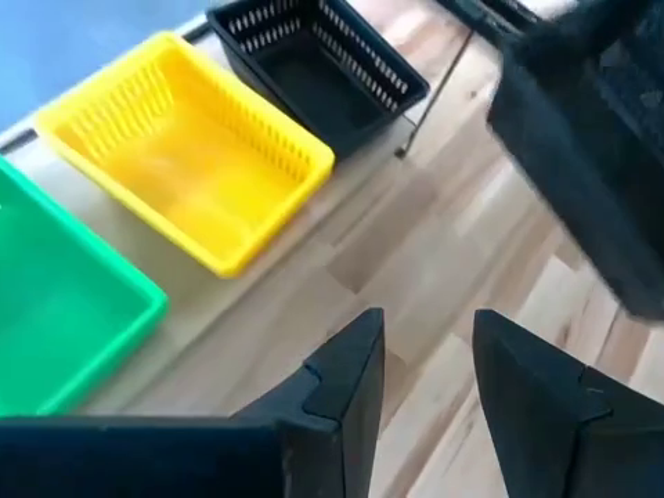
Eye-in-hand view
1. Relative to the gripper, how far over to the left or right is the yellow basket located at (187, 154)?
Left: 7.0 inches.
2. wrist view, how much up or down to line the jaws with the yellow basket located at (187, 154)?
Up: 0.3 inches.
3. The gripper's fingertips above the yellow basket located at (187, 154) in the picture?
No.
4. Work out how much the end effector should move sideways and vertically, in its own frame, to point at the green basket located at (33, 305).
Left: 10.0 inches and down: 3.1 inches.
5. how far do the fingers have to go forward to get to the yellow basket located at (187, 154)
10.3 inches.
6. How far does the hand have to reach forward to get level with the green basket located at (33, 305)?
6.7 inches.
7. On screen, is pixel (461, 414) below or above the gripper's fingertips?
Below.
